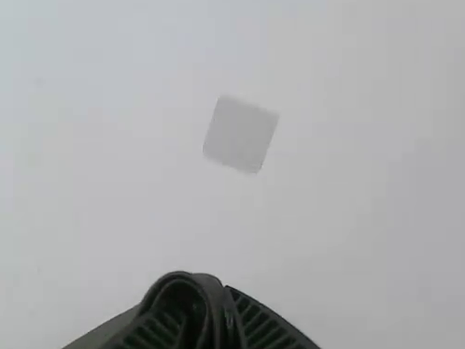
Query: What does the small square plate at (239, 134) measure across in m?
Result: 0.06 meters
